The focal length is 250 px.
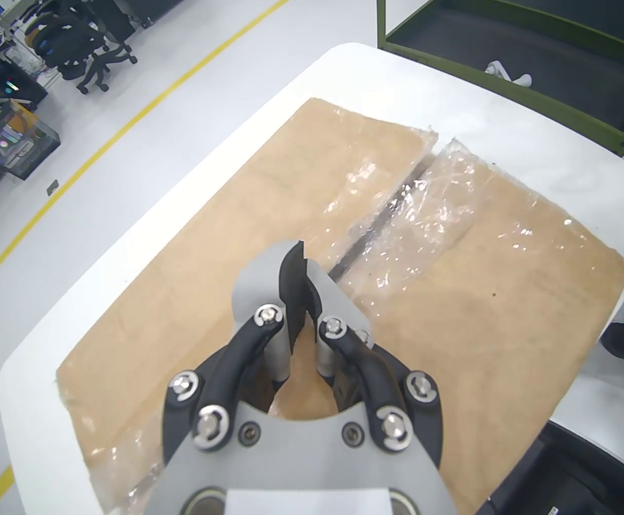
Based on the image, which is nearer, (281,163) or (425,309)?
(425,309)

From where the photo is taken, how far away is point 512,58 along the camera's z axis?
0.612 m

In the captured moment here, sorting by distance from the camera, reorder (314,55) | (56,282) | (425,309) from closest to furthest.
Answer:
1. (425,309)
2. (56,282)
3. (314,55)

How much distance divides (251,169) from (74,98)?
3266 millimetres

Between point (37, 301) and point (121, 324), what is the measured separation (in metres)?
1.843

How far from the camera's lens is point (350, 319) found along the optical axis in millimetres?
98

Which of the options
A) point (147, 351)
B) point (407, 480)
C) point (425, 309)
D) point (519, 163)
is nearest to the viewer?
point (407, 480)

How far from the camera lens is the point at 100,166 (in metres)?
1.571

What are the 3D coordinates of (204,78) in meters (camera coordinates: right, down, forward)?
(-0.771, -1.280, 1.679)

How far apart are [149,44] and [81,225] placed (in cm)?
195.3

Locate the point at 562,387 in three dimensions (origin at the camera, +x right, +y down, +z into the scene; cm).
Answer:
(11.2, 5.8, 10.1)

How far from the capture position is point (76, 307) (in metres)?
0.404

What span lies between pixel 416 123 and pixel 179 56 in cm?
242.1

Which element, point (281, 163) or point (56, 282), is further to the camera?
point (56, 282)

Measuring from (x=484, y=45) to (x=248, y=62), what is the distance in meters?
1.550

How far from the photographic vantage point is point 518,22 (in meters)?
0.652

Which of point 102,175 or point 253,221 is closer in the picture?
point 253,221

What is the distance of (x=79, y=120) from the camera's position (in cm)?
188.8

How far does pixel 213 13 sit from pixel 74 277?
8.146ft

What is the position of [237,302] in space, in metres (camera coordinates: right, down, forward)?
(-0.031, 0.019, 0.101)

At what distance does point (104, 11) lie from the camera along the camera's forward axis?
6.634 ft

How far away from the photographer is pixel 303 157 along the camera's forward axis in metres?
0.186

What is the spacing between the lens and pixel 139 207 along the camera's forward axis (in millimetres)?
1340
